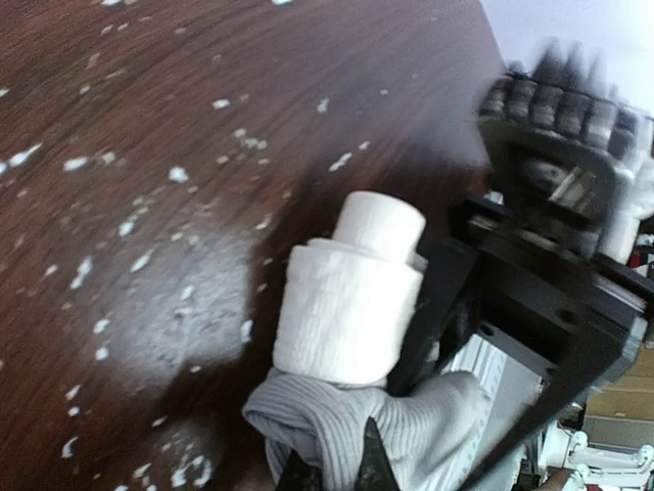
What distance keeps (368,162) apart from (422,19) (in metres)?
0.131

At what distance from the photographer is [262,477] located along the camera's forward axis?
94 mm

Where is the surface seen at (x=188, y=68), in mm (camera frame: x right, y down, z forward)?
(-39, -49, 76)

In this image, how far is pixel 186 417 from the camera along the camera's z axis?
7.7cm

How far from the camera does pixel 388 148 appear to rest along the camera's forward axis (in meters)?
0.146

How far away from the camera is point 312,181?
111mm

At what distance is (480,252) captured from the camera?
0.118m

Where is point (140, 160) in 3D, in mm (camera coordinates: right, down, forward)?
(-46, -22, 69)

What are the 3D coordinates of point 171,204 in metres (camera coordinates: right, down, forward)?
(-0.040, -0.012, 0.076)

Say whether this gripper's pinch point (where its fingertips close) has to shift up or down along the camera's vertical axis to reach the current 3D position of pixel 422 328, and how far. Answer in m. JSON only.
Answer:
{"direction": "up", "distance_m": 0.028}

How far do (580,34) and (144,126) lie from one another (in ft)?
1.649

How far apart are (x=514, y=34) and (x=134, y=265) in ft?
1.622

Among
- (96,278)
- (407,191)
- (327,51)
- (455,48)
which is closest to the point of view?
(96,278)

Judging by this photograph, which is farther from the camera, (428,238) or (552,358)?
(428,238)

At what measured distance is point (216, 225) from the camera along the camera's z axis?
3.35 inches

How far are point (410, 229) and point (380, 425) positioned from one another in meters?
0.058

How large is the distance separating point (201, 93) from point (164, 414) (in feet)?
0.273

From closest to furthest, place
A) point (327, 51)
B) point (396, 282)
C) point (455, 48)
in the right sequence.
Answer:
point (396, 282), point (327, 51), point (455, 48)

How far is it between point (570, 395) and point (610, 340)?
22 mm

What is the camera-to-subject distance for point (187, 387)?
7.8 cm

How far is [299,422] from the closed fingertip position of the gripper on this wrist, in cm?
2.4

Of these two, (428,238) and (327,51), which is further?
(428,238)

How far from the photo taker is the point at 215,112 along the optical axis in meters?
0.083

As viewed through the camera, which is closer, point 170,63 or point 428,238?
point 170,63

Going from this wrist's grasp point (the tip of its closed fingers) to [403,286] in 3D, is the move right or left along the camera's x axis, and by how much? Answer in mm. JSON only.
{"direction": "right", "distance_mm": 17}

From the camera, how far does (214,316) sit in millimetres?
85

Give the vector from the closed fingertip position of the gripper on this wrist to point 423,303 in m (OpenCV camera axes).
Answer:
(0.029, -0.036, 0.022)
